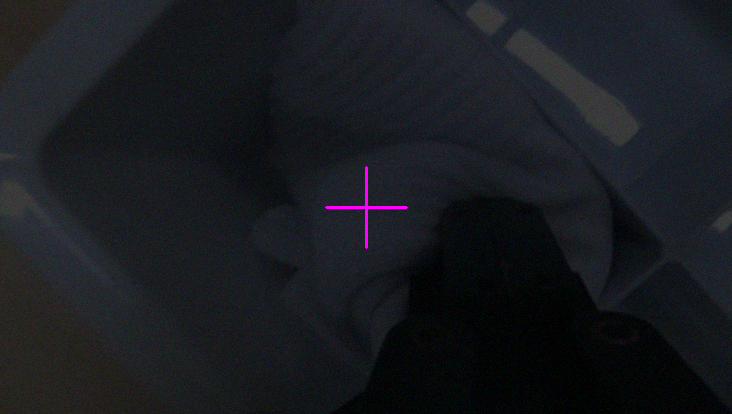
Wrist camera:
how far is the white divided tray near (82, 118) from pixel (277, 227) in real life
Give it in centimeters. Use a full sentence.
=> The Euclidean distance from pixel (277, 227) to the white divided tray near (82, 118) measures 3.9 cm.
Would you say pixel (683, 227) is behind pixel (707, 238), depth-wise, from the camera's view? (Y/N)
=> N
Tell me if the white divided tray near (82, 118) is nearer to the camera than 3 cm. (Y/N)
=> N
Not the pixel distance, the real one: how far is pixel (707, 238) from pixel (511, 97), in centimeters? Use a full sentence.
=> The distance from pixel (707, 238) to pixel (511, 97) is 8.9 cm.
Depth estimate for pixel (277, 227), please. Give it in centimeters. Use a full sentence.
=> The z-distance from the camera to pixel (277, 227) is 10.9 cm.
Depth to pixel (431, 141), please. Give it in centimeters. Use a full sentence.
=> Measured from the camera, pixel (431, 141) is 8.7 cm away.
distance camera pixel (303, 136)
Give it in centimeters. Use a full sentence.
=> Pixel (303, 136) appears at a camera distance of 10.3 cm.
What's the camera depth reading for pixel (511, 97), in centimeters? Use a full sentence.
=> The camera sees pixel (511, 97) at a depth of 8.3 cm.
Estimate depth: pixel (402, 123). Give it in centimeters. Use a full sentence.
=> The distance between the lens and pixel (402, 123) is 8.7 cm.
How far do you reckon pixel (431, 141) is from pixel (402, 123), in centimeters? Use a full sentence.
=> Measured point to point, pixel (431, 141) and pixel (402, 123) are 0.5 cm apart.
